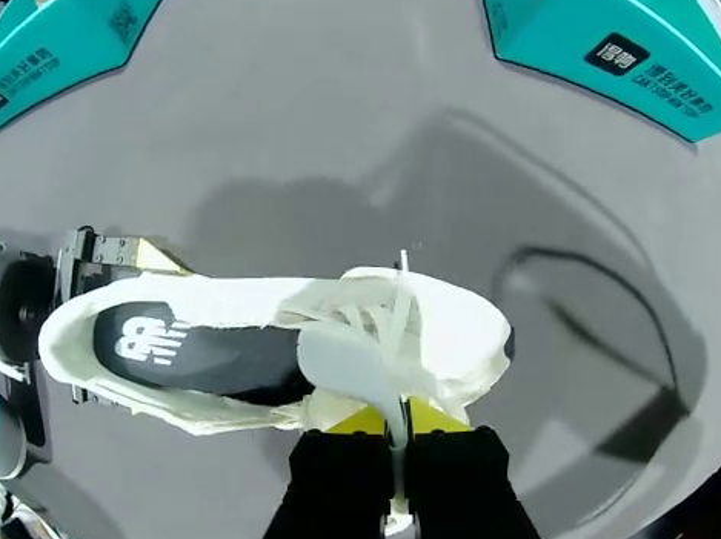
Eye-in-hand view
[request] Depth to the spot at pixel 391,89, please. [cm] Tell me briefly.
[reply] 24.6 cm or so.
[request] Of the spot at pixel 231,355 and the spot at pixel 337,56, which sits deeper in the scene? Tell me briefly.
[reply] the spot at pixel 337,56
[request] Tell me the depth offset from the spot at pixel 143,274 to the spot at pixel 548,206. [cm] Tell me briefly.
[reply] Around 5.7 cm deeper.
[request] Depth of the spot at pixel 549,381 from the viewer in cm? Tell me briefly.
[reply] I'd say 23.6 cm.
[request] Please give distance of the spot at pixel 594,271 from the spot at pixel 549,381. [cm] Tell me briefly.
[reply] ~11.1 cm
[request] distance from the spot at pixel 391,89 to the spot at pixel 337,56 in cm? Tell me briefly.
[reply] Straight line: 6.1 cm.
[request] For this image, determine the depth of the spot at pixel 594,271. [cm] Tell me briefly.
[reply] Approximately 24.4 cm.
